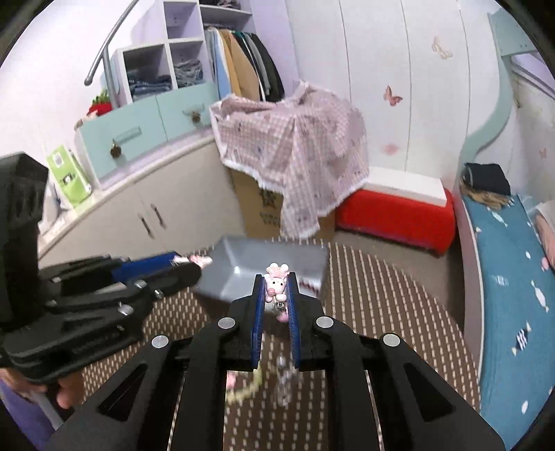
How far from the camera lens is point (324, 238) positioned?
1296mm

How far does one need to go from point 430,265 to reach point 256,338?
4.587ft

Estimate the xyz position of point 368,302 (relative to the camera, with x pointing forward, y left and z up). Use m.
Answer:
(0.247, -0.123, -0.091)

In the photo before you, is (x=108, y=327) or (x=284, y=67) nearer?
(x=108, y=327)

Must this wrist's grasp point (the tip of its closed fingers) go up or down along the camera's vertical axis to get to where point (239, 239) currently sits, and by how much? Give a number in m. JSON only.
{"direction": "up", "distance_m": 0.026}

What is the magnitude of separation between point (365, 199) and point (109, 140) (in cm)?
133.3

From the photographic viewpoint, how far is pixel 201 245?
108.4 centimetres

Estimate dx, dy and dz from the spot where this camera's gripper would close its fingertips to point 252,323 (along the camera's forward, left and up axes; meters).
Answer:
(-0.047, 0.010, -0.001)

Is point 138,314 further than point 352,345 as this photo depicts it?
Yes

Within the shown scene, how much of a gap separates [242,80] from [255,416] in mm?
1333

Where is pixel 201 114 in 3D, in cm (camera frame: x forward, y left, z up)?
(95.4, 37.2, 61.0)

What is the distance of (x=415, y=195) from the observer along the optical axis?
3.314ft

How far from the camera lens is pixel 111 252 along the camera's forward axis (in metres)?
0.664

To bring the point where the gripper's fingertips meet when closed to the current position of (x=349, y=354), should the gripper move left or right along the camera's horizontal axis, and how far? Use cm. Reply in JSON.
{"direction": "right", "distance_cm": 2.4}

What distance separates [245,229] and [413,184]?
1.091m

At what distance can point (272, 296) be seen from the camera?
12.4cm

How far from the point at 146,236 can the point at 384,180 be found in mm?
1301

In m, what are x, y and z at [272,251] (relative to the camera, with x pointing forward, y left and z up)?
(0.275, 0.001, -0.026)

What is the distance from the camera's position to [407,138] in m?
1.101

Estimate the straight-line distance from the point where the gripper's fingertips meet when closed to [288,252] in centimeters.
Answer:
13.9

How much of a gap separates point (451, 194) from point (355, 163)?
2.482 feet

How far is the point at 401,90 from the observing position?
92.8 cm

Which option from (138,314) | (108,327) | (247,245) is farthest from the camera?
(247,245)

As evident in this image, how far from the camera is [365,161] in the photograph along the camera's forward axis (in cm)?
116.7

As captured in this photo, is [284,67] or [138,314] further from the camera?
[284,67]

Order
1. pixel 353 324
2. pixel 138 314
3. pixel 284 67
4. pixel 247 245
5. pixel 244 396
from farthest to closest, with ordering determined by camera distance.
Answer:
pixel 284 67 > pixel 247 245 > pixel 353 324 > pixel 244 396 > pixel 138 314

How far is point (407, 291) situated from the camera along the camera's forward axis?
243 mm
